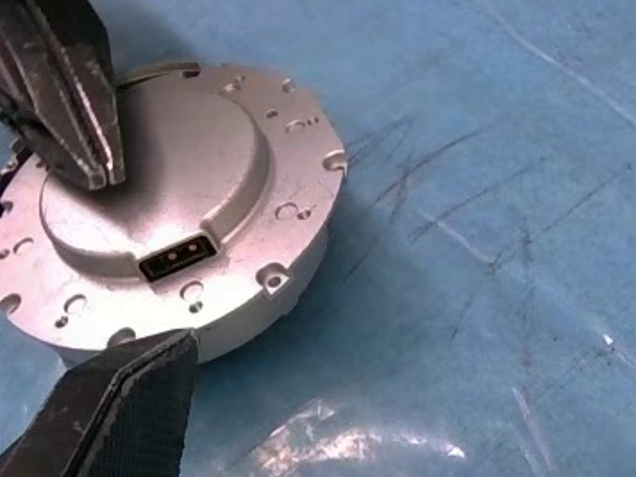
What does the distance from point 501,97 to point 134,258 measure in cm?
12.9

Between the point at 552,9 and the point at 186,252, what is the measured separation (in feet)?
0.53

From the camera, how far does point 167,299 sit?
15.3cm

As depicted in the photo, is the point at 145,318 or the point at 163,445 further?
the point at 145,318

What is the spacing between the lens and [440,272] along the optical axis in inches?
7.41

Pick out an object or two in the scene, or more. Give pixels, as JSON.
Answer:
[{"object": "motor housing", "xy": [184, 320]}]

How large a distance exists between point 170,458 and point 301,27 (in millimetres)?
204

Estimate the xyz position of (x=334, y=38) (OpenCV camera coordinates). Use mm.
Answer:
(6, -71, 257)

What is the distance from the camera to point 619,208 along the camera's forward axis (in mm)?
190

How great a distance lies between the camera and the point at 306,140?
0.17 metres

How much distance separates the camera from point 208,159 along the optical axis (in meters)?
0.17

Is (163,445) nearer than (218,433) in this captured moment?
Yes

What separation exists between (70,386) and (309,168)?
100 millimetres

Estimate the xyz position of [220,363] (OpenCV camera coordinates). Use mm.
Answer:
(-25, 33, 184)

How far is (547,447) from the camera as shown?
0.15 metres

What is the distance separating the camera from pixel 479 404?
16.4cm

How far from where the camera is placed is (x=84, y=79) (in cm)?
16.1
